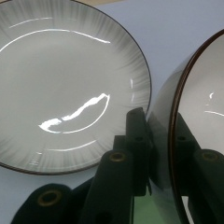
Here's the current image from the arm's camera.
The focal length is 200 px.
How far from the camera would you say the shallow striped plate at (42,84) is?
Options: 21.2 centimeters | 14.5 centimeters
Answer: 21.2 centimeters
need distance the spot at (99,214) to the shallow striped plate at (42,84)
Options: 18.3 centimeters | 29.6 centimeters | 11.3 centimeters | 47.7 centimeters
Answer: 18.3 centimeters
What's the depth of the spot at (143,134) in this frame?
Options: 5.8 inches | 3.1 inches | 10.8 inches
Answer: 3.1 inches
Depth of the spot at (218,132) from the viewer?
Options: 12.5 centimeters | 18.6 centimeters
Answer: 12.5 centimeters
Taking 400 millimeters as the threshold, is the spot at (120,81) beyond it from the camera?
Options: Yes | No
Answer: No
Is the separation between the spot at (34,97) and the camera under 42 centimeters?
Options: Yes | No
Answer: Yes
